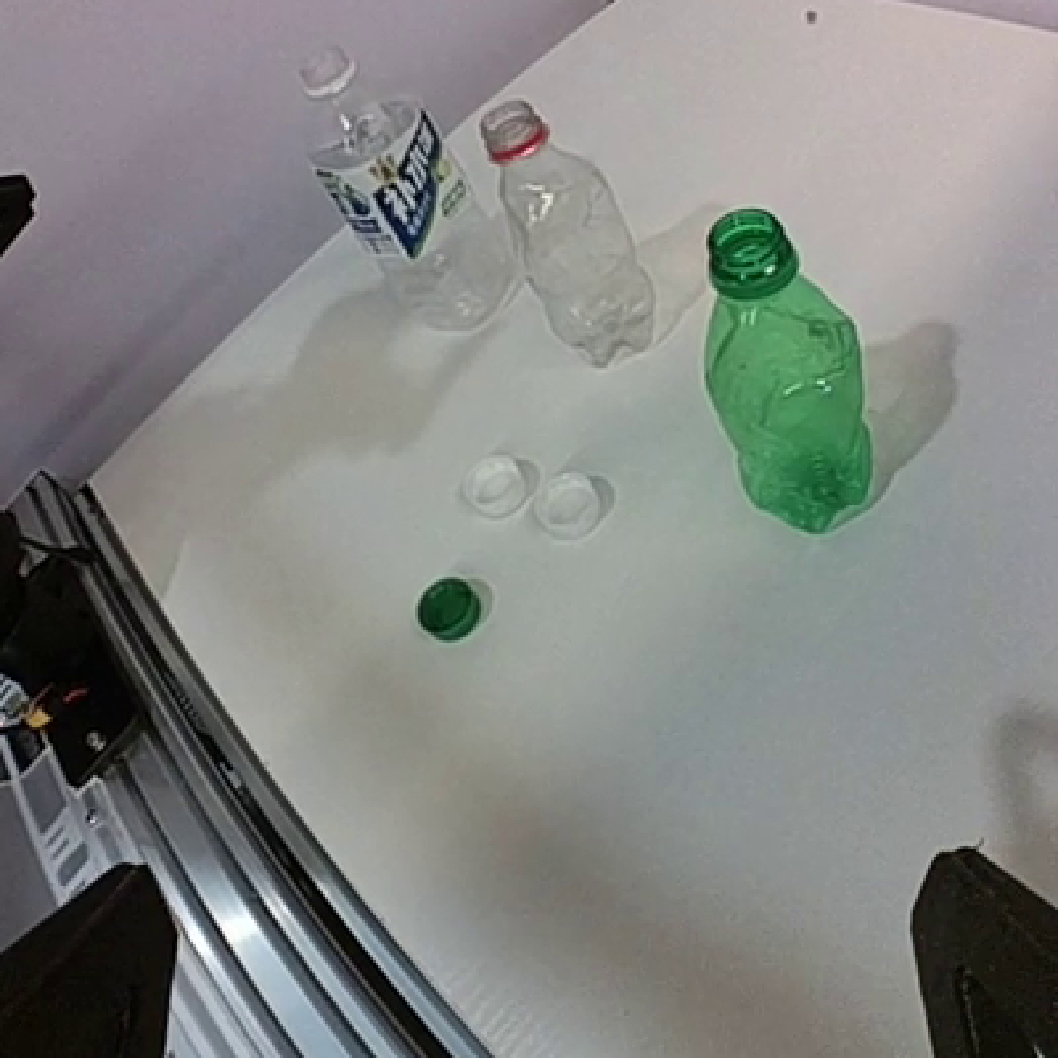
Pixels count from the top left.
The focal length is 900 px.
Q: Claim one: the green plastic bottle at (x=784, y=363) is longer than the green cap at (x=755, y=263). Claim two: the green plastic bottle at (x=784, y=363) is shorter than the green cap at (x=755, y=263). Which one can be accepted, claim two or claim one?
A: claim one
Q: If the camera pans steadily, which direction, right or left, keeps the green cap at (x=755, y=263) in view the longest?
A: right
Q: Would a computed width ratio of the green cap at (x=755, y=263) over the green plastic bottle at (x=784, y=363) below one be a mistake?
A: no
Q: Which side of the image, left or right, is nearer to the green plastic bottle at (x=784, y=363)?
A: right
